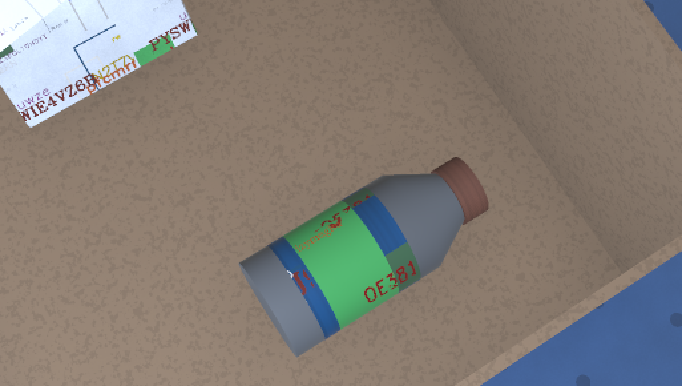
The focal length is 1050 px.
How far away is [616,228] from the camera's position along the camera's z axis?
0.494 metres

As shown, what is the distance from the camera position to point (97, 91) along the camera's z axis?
53.7 cm

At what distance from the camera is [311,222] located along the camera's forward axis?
1.572ft

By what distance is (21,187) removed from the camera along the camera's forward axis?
522 millimetres

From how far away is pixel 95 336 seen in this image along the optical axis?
503 mm

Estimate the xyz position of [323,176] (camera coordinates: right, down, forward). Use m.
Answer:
(-0.009, -0.008, 0.528)

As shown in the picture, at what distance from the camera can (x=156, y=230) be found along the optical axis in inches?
20.38

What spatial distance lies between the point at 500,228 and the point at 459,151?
45 mm

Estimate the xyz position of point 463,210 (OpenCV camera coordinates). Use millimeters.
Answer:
(57, 8, 488)

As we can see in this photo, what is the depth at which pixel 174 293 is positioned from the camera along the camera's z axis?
50.9 cm

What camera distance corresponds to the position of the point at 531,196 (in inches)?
20.76

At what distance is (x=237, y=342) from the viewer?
0.503 metres

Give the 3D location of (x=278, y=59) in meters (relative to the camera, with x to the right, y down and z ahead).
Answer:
(-0.032, -0.069, 0.545)
